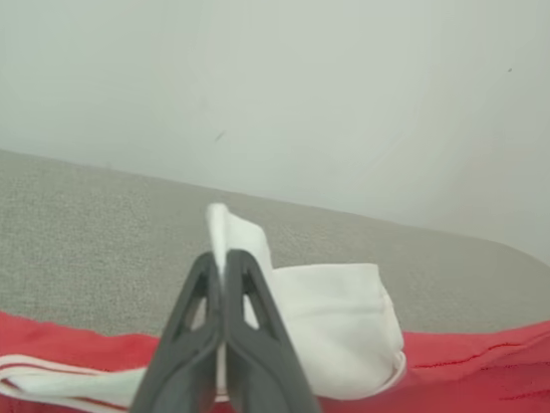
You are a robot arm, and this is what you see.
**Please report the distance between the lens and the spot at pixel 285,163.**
Approximately 67.2 centimetres.

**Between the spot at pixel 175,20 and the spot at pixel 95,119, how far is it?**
About 13.8 centimetres apart.

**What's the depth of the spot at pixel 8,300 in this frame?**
Approximately 22.3 centimetres.

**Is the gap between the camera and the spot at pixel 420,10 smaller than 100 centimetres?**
Yep.

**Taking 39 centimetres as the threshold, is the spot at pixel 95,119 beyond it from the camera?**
Yep.

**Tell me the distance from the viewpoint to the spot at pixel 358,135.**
Roughly 69.7 centimetres from the viewpoint.

